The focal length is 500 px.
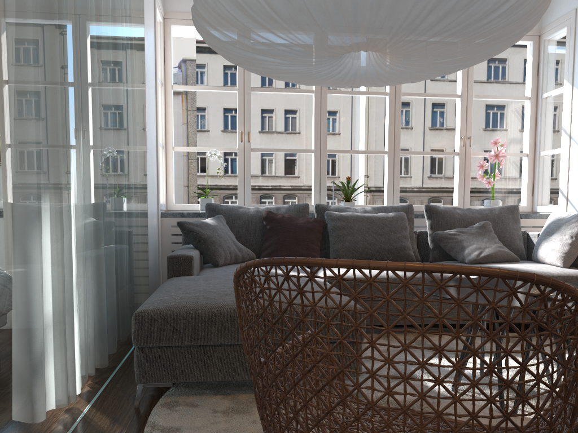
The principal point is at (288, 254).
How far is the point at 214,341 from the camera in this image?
2042 millimetres

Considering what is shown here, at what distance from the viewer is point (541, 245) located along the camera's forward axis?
3684mm

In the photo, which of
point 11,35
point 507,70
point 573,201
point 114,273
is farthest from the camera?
point 507,70

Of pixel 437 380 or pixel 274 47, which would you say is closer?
pixel 437 380

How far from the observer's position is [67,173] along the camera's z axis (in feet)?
5.90

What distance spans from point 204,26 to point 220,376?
56.6 inches

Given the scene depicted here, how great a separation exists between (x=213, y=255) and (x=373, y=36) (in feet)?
6.25

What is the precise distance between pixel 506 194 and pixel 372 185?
13485 mm

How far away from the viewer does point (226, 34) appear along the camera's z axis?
78.4 inches

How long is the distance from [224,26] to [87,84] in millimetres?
619

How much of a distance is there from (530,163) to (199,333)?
400cm

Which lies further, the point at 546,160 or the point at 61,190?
the point at 546,160

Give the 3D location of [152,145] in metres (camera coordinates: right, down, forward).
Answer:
(-1.01, -0.81, 3.71)

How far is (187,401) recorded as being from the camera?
82.7 inches

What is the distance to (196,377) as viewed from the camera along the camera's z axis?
206 centimetres

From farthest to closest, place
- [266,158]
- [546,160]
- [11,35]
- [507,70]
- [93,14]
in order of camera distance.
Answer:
[266,158] > [507,70] > [546,160] > [93,14] > [11,35]

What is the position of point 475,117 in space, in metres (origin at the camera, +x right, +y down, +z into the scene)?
(18.75, -13.73, 50.16)

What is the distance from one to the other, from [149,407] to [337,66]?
5.58 feet

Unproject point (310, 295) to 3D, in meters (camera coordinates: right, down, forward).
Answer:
(0.10, 0.19, 2.26)

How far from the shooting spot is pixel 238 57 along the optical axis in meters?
2.21

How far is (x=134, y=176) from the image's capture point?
3.03m

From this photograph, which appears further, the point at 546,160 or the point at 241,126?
the point at 546,160

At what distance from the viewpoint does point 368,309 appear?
2.79ft
